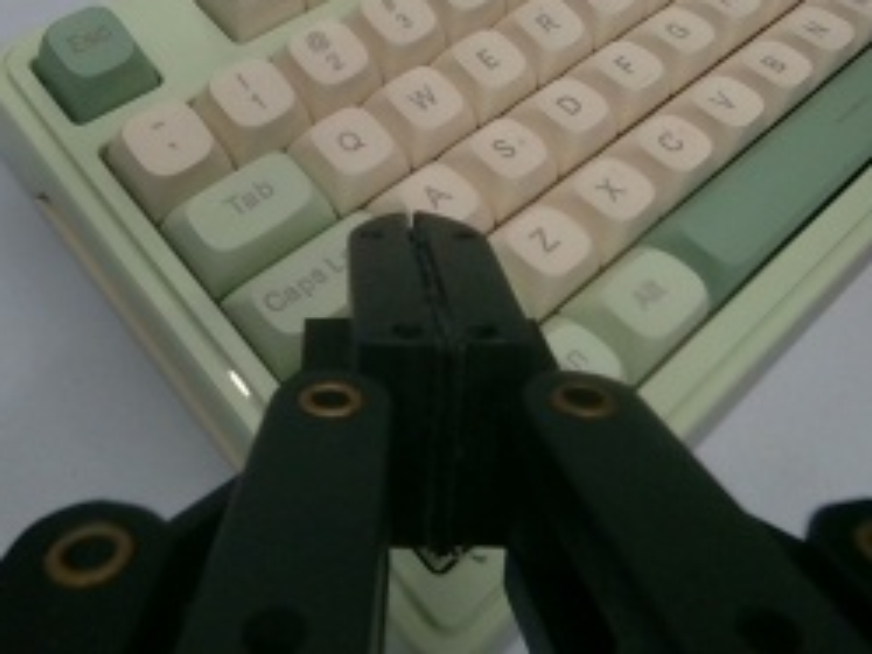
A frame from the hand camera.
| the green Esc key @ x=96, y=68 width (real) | 2.0 cm |
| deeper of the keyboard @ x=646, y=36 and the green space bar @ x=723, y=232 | the keyboard |
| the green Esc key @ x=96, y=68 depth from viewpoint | 14.3 cm |
